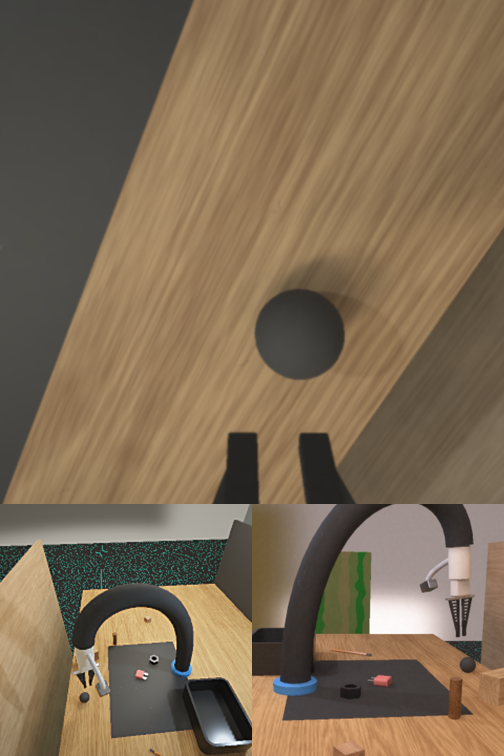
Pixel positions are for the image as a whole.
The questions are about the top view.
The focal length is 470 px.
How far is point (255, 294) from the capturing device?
221 millimetres

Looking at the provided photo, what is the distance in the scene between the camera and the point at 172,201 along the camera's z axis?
0.201 m

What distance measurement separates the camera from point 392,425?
0.555m

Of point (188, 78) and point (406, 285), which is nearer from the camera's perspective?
point (188, 78)

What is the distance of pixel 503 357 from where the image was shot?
445mm

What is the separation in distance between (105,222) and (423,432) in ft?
1.453

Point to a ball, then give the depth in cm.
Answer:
[300, 334], 18.8 cm

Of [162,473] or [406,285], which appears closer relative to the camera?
[406,285]

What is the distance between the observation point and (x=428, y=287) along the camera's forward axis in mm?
227

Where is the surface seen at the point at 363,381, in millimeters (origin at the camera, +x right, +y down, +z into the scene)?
(58, 68, 246)

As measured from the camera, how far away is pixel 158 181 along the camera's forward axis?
197 mm

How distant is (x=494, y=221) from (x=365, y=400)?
0.367 ft

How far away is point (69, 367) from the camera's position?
0.747 ft

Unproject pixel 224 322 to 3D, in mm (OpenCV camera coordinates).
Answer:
(-13, 34, 225)

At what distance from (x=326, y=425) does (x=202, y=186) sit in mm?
148

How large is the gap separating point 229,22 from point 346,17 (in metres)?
0.044

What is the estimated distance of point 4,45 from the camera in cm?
17.3
